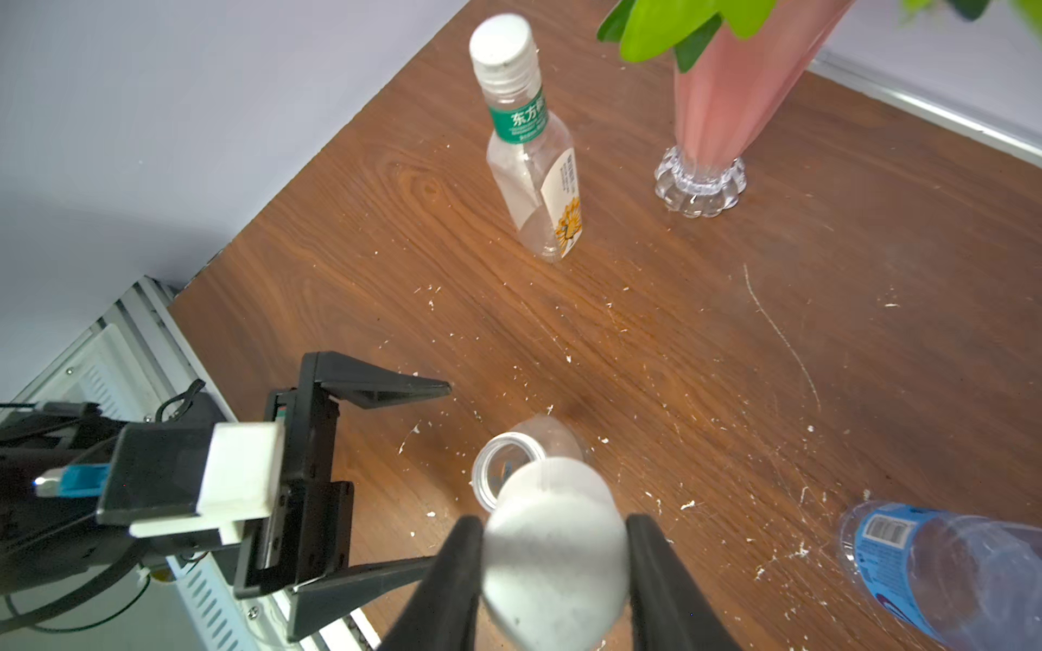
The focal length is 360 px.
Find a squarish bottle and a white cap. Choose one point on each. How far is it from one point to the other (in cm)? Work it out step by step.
Squarish bottle: pixel (533, 164), depth ~ 28.3 cm
White cap: pixel (555, 555), depth ~ 8.6 cm
Offset across the image ~ 16.9 cm
Depth offset = 28.3 - 8.6 = 19.7 cm
Total distance = sqrt(offset across the image**2 + depth offset**2) = sqrt(16.9**2 + 19.7**2) = 26.0 cm
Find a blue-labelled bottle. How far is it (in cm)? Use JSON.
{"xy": [948, 569], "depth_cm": 18.9}
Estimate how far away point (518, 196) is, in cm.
31.6
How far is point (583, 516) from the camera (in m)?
0.088
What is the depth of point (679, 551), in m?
0.305
